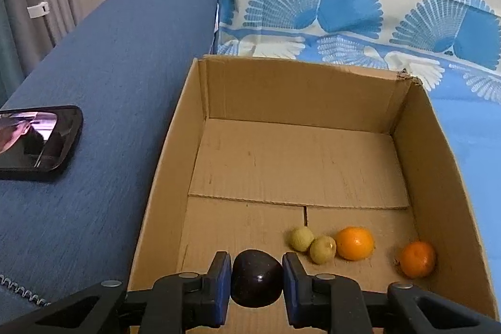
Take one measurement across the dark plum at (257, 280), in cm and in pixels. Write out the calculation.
Real span ≈ 2.4 cm
Edge pixels: (257, 250), (257, 308)
Span in the image = 308 − 250 = 58 px
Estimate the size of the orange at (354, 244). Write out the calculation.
Real span ≈ 3.6 cm
Edge pixels: (354, 226), (354, 261)
Span in the image = 261 − 226 = 35 px
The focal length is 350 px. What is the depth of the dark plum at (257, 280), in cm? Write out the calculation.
Depth = focal length × real span / span in the image = 350 × 2.4 / 58 = 14.5 cm
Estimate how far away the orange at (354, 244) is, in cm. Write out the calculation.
Depth = focal length × real span / span in the image = 350 × 3.6 / 35 = 36.0 cm
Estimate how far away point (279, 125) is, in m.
0.483
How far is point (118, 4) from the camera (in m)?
0.461
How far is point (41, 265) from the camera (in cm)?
21.9
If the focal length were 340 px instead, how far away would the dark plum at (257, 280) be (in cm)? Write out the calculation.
Depth = focal length × real span / span in the image = 340 × 2.4 / 58 = 14.1 cm
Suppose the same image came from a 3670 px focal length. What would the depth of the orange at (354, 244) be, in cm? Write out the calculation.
Depth = focal length × real span / span in the image = 3670 × 3.6 / 35 = 377.5 cm
